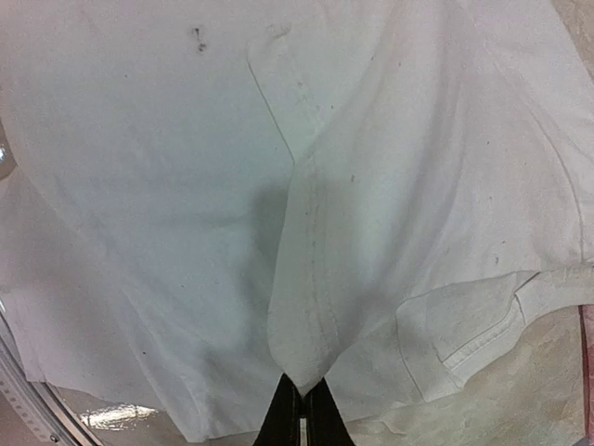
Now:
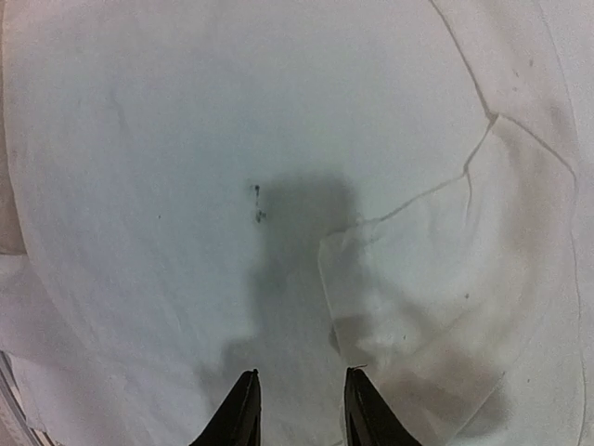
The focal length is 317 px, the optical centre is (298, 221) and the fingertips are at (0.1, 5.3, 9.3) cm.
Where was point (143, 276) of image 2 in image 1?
[116, 128]
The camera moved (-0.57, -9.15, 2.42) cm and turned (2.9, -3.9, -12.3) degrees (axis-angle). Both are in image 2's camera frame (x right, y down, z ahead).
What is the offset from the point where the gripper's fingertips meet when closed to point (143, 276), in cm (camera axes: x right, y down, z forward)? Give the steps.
Same point in image 1: (116, 128)
Lens distortion: too large to triangulate
Depth by eye ≈ 14.1 cm
Right of the camera ≈ -7.6 cm
Down from the camera ≈ 2.7 cm
Offset = (right, down, depth) − fingertips = (-7.6, 2.7, 14.1) − (0.1, 5.3, 9.3) = (-7.7, -2.6, 4.8) cm
Would closing now pinch that exact spot? no
